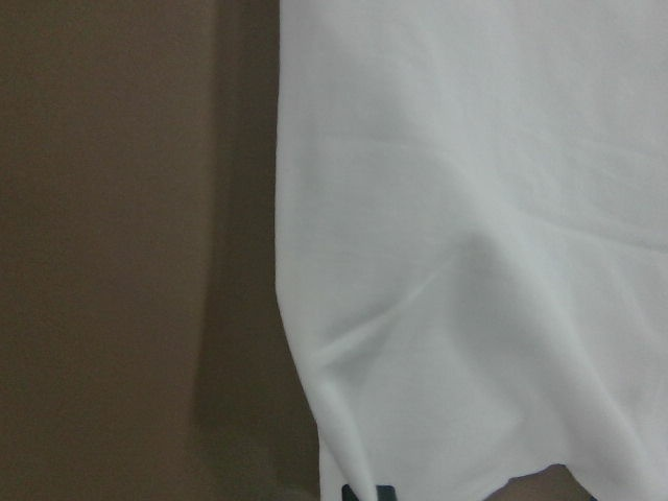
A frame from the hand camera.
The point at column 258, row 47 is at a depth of 16.9 cm.
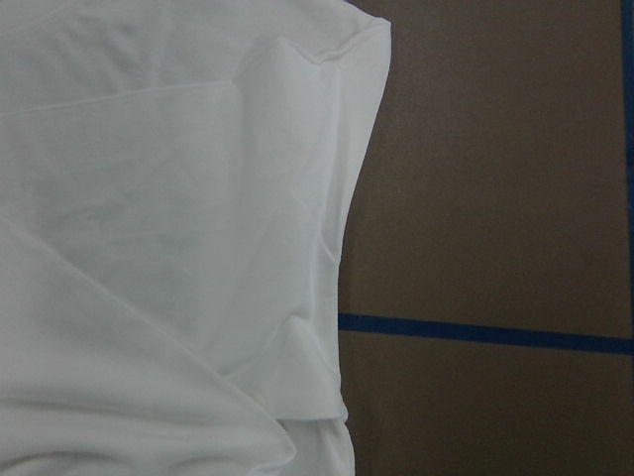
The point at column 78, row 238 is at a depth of 25.4 cm.
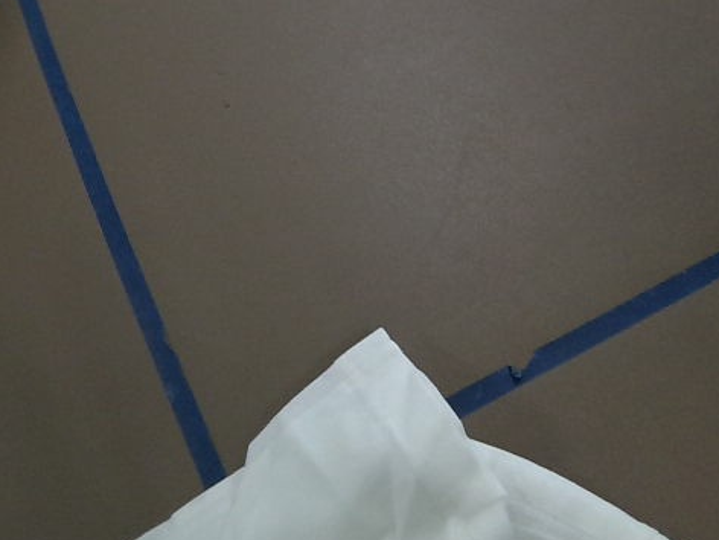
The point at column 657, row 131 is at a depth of 31.8 cm.
